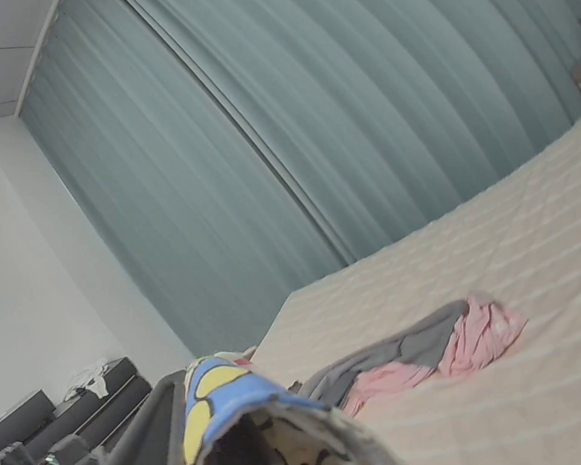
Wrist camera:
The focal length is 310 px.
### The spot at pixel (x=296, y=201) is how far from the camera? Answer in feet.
5.4

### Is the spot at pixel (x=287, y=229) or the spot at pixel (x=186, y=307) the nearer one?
spot at pixel (x=287, y=229)

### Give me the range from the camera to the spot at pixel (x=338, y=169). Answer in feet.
5.1

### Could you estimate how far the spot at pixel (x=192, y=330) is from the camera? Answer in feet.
7.6

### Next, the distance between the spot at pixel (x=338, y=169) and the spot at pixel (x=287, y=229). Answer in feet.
1.4

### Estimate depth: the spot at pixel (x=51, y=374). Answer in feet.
5.8

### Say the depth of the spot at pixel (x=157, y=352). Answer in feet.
7.4

